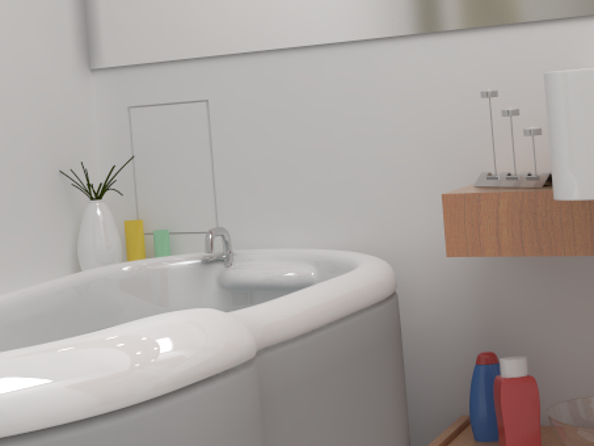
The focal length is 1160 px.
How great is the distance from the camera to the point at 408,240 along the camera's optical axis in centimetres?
272

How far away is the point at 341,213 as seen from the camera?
278 cm

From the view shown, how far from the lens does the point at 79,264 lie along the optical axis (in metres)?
2.95

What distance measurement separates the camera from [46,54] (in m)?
2.84

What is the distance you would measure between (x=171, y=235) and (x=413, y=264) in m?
0.64

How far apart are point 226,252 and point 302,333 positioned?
76 centimetres

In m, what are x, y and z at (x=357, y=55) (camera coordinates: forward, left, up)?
(2.71, -0.14, 0.39)

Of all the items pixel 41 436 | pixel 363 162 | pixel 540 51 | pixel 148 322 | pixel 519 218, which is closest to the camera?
pixel 41 436

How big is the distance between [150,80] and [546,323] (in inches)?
44.4

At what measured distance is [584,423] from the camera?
249 centimetres

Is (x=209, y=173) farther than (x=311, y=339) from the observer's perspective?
Yes

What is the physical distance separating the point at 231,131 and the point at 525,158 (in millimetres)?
717

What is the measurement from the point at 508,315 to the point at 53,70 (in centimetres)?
124

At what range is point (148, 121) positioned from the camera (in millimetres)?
2966

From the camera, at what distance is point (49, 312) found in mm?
2426

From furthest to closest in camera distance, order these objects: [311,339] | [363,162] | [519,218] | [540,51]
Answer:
[363,162] → [540,51] → [519,218] → [311,339]

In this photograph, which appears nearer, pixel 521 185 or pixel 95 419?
pixel 95 419

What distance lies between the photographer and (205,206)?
115 inches

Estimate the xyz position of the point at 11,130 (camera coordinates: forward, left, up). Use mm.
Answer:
(2707, 678, 217)

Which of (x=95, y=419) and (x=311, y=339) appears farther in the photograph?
(x=311, y=339)

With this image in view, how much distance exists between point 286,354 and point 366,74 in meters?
0.94

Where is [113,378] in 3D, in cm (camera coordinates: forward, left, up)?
(129, 20, -17)

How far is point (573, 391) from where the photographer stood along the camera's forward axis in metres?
2.61
